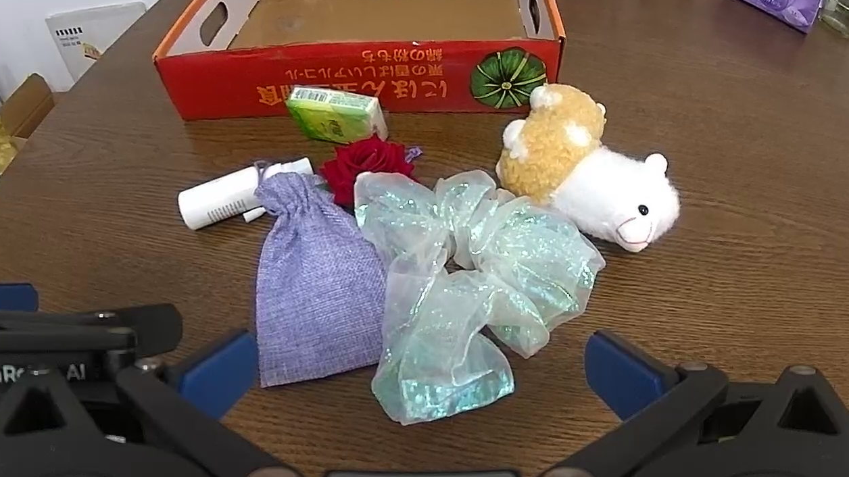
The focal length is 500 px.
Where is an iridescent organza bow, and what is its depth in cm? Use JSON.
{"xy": [470, 280], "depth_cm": 25.2}
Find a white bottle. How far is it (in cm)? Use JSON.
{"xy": [220, 200], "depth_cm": 32.4}
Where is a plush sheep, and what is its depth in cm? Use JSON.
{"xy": [593, 170], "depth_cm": 29.1}
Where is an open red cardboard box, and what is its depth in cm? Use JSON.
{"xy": [355, 82], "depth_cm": 37.8}
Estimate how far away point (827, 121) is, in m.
0.393
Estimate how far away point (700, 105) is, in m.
0.405
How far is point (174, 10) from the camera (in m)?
0.579
